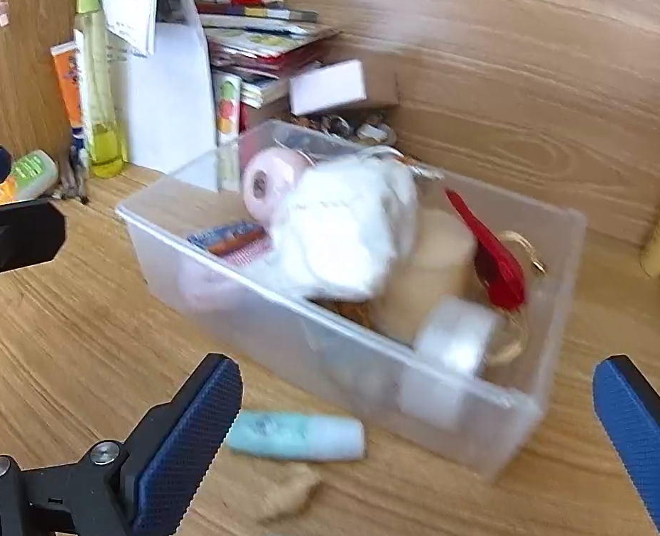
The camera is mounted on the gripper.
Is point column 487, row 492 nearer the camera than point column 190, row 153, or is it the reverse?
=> Point column 487, row 492
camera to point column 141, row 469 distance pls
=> 6.9 cm
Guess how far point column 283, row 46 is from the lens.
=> 32.1 cm
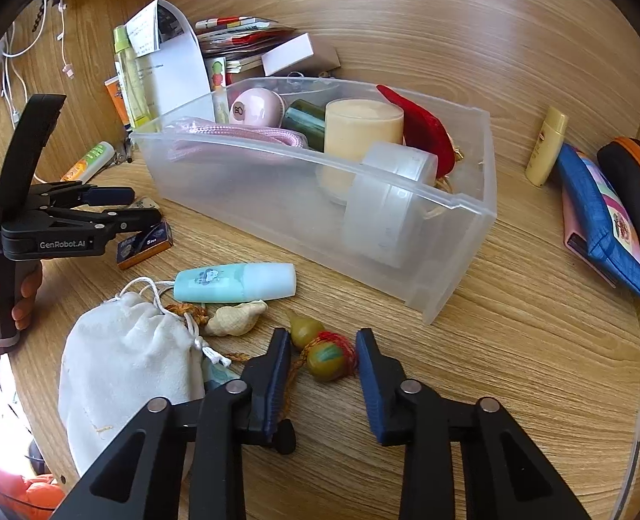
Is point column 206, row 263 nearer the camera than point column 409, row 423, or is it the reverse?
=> Point column 409, row 423
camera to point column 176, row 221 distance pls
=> 19.6 cm
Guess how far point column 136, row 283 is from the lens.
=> 15.5 cm
